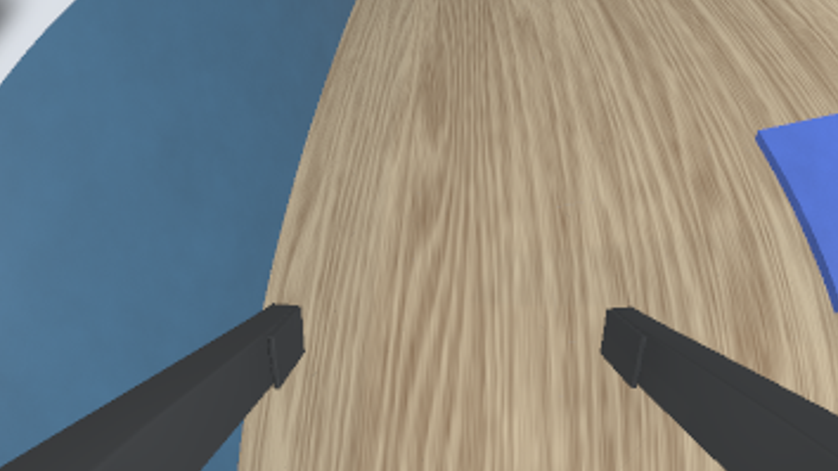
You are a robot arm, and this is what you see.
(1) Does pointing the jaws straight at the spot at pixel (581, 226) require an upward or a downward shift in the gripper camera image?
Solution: up
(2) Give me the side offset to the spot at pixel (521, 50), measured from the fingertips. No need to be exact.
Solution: 5 cm right
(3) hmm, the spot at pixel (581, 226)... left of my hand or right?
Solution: right
